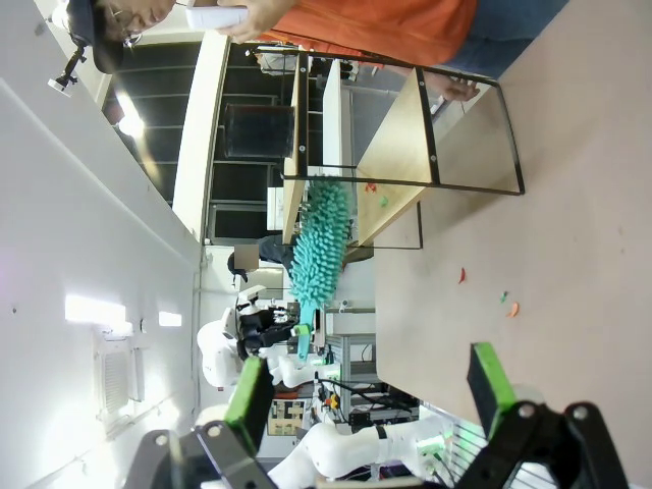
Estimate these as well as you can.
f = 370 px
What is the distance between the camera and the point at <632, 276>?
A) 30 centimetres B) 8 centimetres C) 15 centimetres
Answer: A
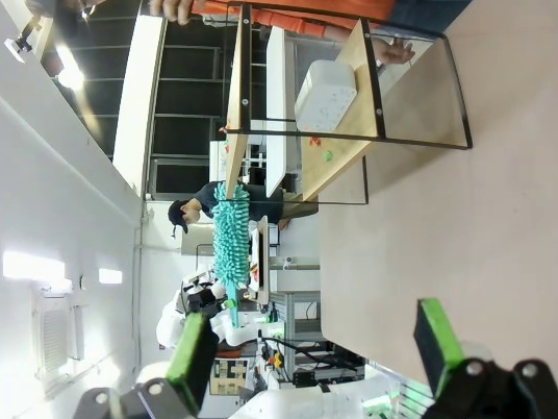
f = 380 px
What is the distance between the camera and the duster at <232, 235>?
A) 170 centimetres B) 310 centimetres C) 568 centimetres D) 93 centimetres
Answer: D
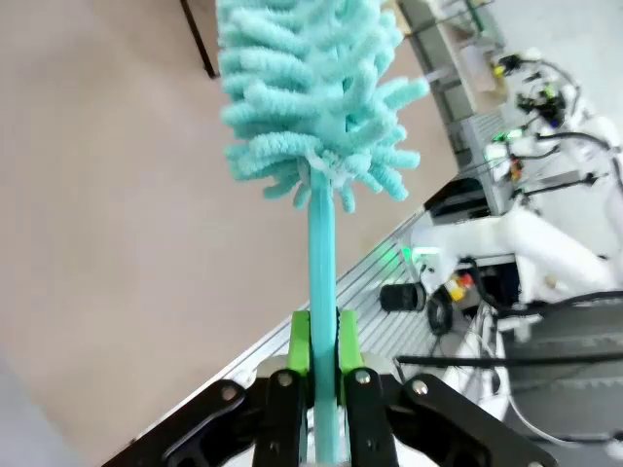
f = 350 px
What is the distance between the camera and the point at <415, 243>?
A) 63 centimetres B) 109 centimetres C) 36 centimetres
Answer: B
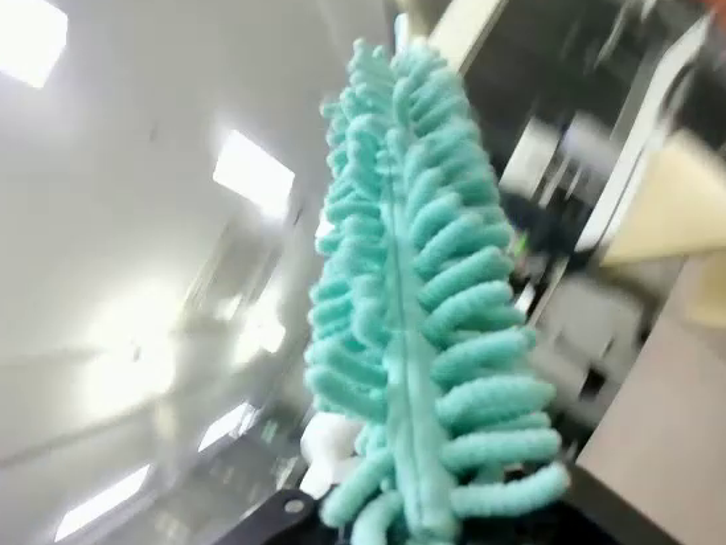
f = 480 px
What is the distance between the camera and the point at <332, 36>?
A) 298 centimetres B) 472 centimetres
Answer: A
